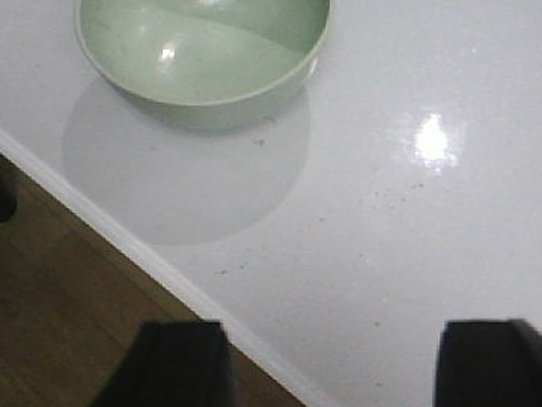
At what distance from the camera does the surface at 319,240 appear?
38.3cm

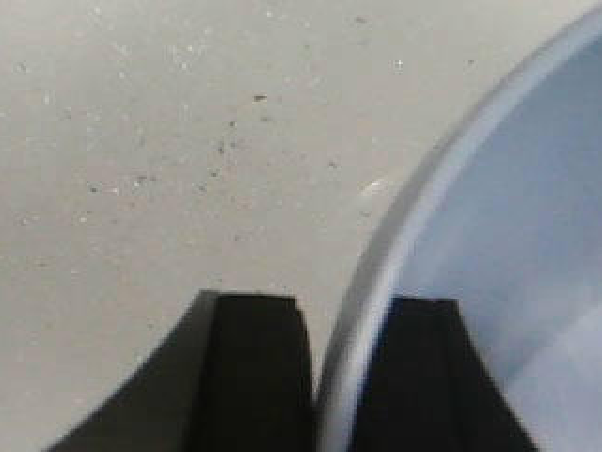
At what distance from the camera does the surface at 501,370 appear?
15.2cm

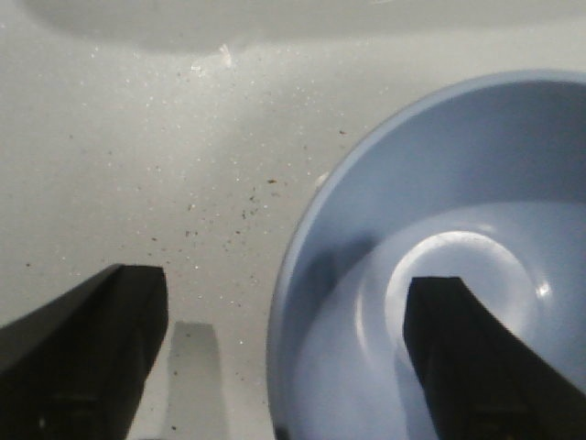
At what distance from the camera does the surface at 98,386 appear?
7.2cm

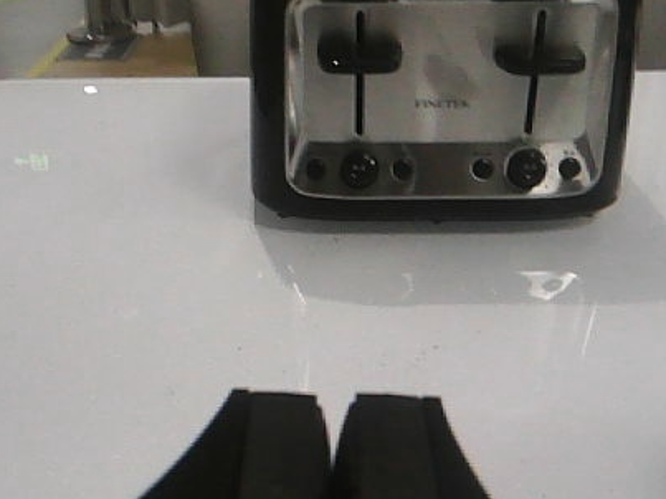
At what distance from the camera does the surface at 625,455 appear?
38.1cm

